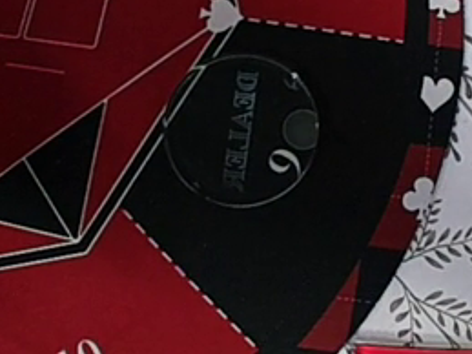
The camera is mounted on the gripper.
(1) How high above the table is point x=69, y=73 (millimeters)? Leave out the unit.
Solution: 0
